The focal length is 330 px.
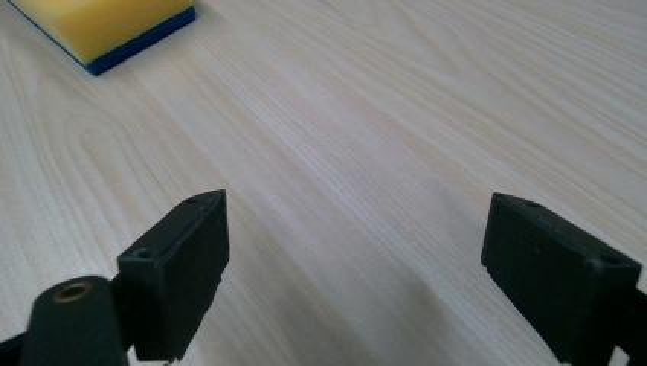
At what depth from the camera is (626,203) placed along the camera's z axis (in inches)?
5.53

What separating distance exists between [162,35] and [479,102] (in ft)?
0.587

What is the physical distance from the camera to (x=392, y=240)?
133 mm

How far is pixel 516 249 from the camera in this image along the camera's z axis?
0.080 m

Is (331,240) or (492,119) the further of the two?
(492,119)

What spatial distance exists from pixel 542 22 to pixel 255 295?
0.738ft

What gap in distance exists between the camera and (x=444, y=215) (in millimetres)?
138

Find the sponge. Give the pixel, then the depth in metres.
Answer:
(103,25), 0.162 metres

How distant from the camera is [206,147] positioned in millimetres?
154

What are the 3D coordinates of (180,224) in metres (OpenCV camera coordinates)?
(-0.031, 0.009, 0.073)

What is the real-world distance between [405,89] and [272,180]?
85 mm

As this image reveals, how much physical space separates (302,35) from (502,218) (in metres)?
0.155

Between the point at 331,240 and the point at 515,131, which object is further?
the point at 515,131

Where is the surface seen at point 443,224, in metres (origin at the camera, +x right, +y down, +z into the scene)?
(0.049, 0.017, 0.136)

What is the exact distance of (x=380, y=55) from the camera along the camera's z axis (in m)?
0.185

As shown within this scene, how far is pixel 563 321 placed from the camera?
0.220 feet

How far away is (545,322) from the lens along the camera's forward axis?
0.236 feet

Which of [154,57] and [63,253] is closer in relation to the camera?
[63,253]
